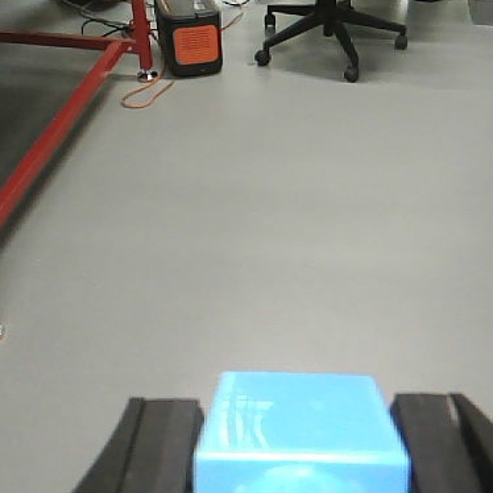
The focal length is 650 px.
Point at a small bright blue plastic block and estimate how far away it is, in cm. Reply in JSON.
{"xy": [303, 469], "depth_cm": 9.3}
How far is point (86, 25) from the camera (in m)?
2.843
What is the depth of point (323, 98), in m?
2.460
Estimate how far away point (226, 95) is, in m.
2.454
